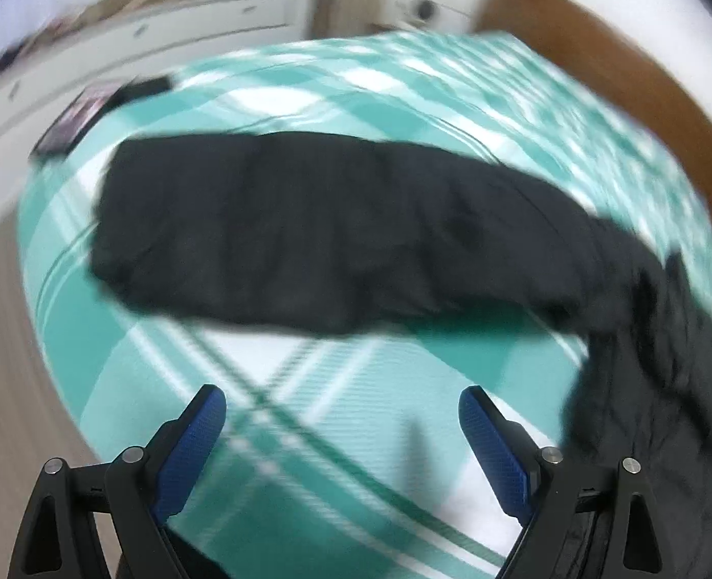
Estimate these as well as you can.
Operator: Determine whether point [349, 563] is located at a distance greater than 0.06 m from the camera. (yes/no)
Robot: Yes.
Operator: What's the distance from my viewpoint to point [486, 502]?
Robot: 13.6 cm.
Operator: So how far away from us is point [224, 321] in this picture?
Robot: 15.8 cm.
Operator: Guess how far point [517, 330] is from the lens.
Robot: 20.2 cm.
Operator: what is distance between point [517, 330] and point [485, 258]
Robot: 7.1 cm.
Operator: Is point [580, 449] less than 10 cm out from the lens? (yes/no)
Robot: No.
